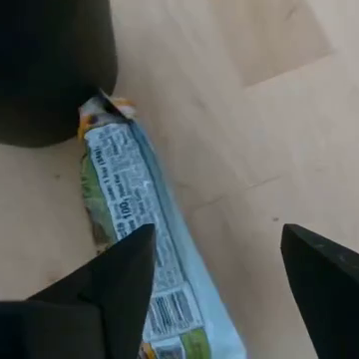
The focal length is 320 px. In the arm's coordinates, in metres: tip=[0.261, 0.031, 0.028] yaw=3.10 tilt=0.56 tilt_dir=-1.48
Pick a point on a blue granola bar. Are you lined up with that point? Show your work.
Blue granola bar: at (145, 211)
Spot straight below the gripper: (219, 237)
Gap right in the picture ≈ -0.028 m
Gap up in the picture ≈ 0.010 m
Picture right, in the arm's axes = (cos(yaw), sin(yaw)) = (cos(3.10), sin(3.10)) = (-0.999, 0.042)
Picture up, in the arm's axes = (-sin(yaw), cos(yaw)) = (-0.042, -0.999)
Move = gap right × picture right + gap up × picture up = -0.028 × (-0.999, 0.042) + 0.010 × (-0.042, -0.999) = (0.028, -0.011) m
Goal = tip + move = (0.261, 0.031) + (0.028, -0.011) = (0.289, 0.020) m
Distance to move = √(0.028² + (-0.011)²) = 0.030 m
Lined up (within 0.02 m)? 0.030 ≥ 0.02, so no
